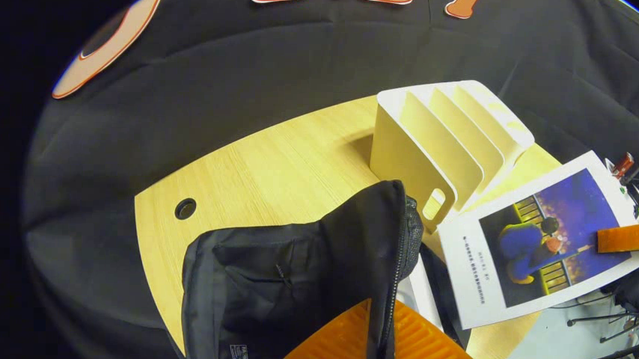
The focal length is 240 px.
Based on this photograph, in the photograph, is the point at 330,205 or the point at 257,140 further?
the point at 257,140

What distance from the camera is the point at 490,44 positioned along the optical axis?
0.563 meters

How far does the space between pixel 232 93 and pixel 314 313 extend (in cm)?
51.3

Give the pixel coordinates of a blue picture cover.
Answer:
[545,235]

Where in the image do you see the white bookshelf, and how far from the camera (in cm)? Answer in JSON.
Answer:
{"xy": [441, 138], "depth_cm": 40.8}

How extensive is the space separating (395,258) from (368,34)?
0.614m

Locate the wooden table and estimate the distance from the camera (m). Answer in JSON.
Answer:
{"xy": [276, 168], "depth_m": 0.550}

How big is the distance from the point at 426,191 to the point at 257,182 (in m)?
0.352

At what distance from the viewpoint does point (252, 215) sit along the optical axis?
46.5 centimetres

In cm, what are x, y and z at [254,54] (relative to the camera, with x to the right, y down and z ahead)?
(-15.4, -29.7, 43.1)

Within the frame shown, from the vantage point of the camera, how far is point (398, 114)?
1.552 ft

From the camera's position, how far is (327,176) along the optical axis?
0.524 m

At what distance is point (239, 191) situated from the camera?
511mm

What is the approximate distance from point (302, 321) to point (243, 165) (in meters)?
0.415

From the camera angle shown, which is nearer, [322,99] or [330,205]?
[330,205]

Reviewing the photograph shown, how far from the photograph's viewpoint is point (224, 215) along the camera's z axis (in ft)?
1.545

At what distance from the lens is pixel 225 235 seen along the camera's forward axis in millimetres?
359

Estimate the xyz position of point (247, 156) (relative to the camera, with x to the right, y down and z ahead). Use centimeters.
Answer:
(-18.3, -6.8, 58.4)

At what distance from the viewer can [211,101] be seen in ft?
1.558

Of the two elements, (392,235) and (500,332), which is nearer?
(392,235)

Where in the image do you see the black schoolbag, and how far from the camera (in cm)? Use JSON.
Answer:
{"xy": [291, 280], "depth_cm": 31.8}
